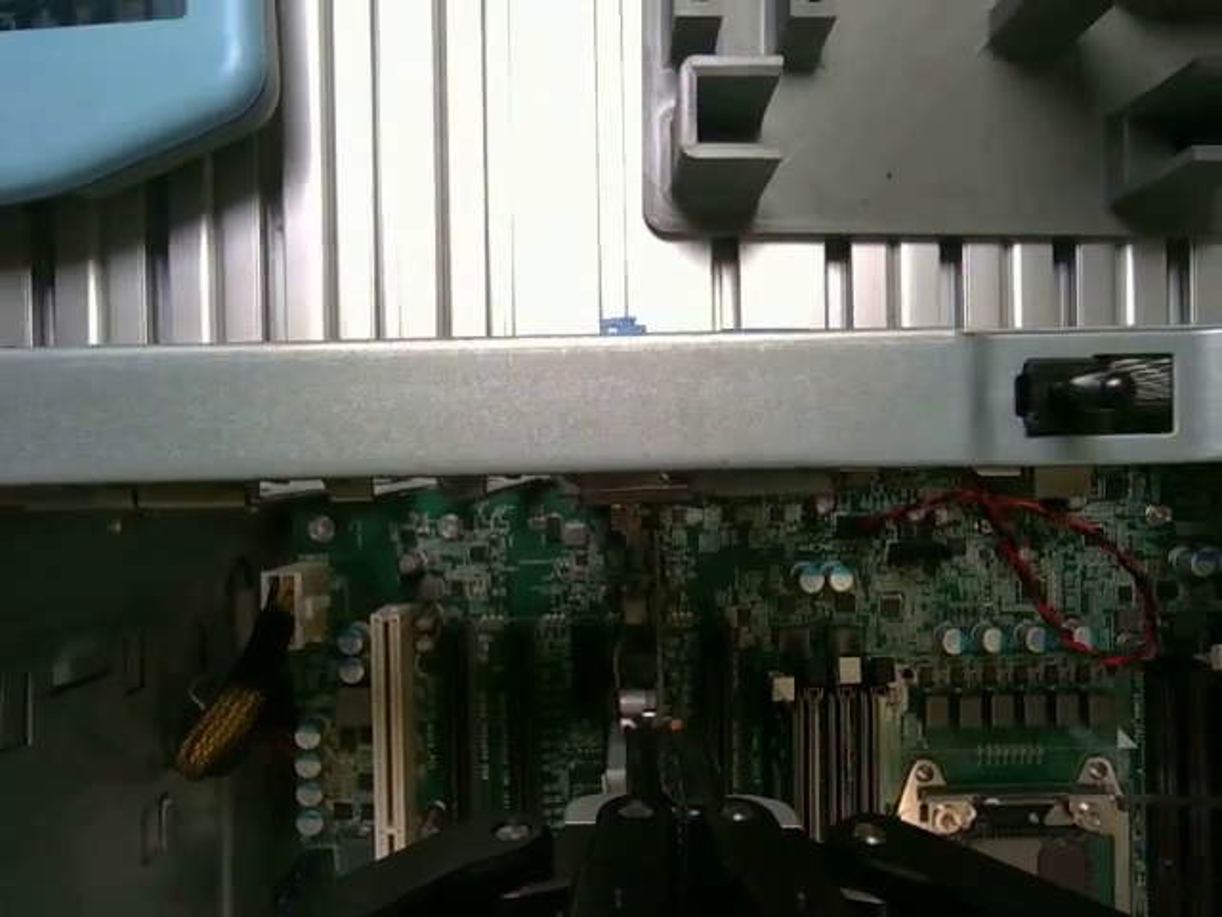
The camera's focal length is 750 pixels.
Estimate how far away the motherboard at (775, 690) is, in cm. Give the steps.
Physical size ≈ 27.4 cm
Endpoints: (296, 690), (1144, 690)
Apparent size = 1144 − 296 = 848 px
Depth = focal length × physical size ÷ apparent size = 750 × 27.4 ÷ 848 = 24.2 cm
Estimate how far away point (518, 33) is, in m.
0.261
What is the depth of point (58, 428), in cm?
9.0
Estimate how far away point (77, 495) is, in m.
0.131
